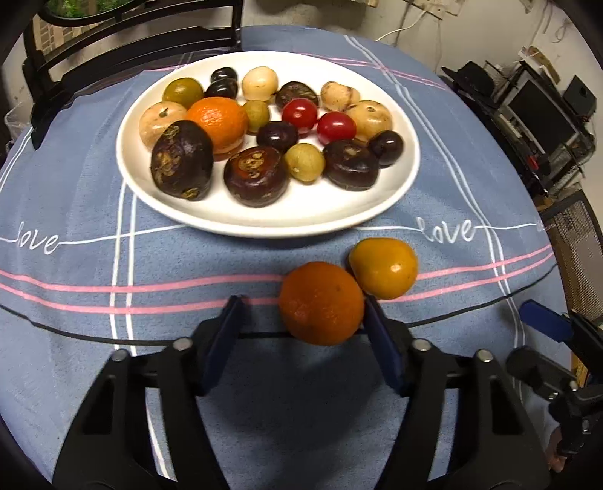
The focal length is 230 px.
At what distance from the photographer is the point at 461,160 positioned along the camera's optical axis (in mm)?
215

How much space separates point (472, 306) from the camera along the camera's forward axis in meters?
0.14

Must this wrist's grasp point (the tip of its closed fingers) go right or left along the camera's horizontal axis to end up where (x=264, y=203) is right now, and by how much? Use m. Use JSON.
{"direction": "left", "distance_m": 0.022}

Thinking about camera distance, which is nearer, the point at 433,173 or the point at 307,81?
the point at 433,173

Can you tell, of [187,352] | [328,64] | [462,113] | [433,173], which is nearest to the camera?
[187,352]

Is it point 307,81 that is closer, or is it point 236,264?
point 236,264

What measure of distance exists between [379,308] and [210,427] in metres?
0.12

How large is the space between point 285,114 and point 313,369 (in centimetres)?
17.7

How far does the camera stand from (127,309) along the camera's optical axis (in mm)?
108

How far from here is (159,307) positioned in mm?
114

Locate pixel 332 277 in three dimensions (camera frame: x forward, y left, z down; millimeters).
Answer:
(109, -15, 19)

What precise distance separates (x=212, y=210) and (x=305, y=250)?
63mm

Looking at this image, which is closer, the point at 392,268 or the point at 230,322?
the point at 230,322

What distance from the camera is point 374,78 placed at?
0.26m

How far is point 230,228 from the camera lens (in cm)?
10.7

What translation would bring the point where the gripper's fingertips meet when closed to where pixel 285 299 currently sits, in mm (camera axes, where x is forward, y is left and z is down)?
(-23, 7, -6)

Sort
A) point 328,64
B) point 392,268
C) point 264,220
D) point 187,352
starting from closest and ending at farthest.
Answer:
point 187,352
point 392,268
point 264,220
point 328,64

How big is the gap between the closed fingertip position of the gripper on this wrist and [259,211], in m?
0.06

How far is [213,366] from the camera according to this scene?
0.07 metres

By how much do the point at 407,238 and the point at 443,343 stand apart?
8.4 centimetres

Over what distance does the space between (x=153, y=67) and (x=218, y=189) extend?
0.29 meters

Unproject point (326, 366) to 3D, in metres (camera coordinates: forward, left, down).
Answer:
(0.117, -0.014, 0.072)

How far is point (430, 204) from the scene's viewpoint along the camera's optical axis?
0.591ft

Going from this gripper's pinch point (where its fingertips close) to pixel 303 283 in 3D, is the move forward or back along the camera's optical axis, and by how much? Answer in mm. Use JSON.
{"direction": "back", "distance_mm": 24}

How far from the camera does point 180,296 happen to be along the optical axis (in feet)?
0.39

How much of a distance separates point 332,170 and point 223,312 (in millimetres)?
112

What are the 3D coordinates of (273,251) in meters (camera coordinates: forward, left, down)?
(0.142, 0.017, 0.008)
